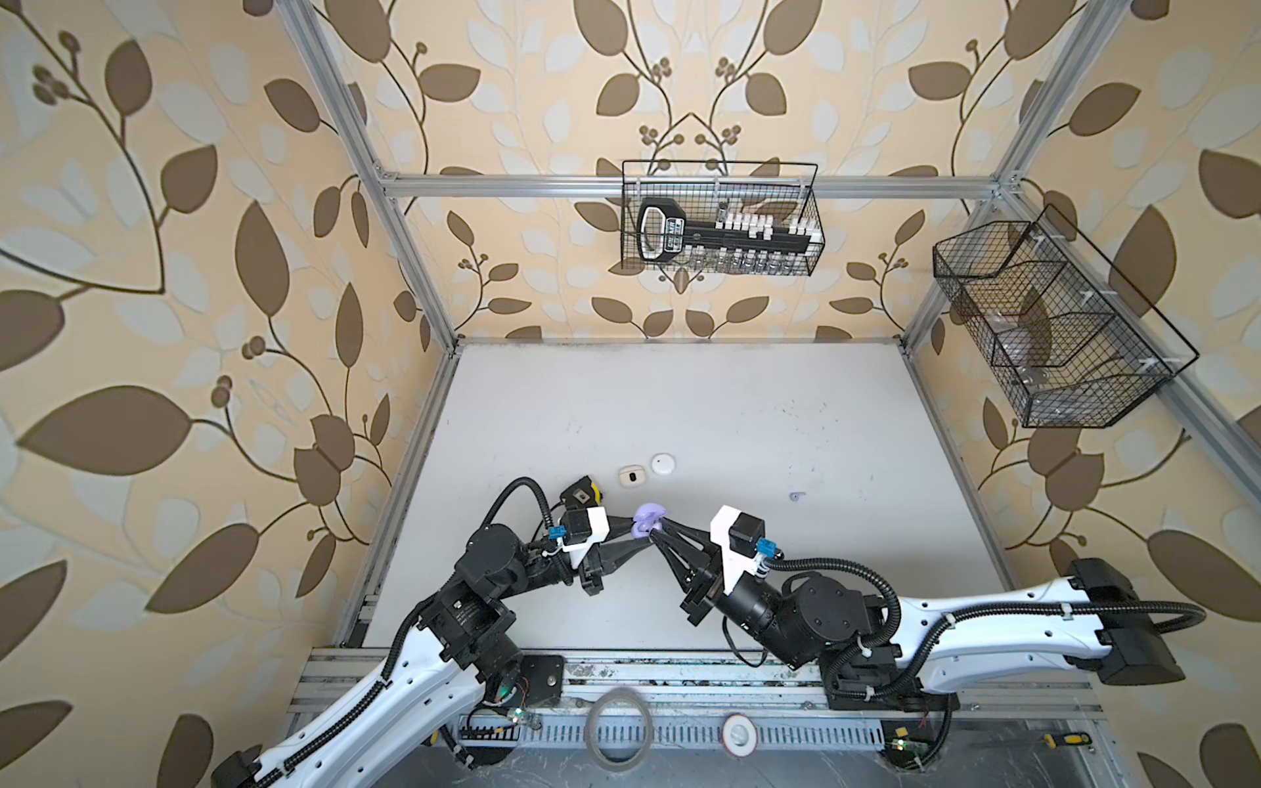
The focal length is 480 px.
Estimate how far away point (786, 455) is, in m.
1.014
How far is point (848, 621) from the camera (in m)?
0.438
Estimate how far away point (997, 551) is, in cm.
93.5
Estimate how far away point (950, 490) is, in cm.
97.1
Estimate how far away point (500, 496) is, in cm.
61.3
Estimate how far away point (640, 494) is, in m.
0.960
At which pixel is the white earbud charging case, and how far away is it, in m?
(663, 463), 0.984 m
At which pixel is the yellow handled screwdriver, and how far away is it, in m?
(1052, 741), 0.695 m
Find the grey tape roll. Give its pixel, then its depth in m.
(622, 695), 0.698 m
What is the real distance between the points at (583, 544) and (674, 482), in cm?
46.2
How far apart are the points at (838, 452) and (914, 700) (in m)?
0.490
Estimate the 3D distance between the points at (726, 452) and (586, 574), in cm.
51.7
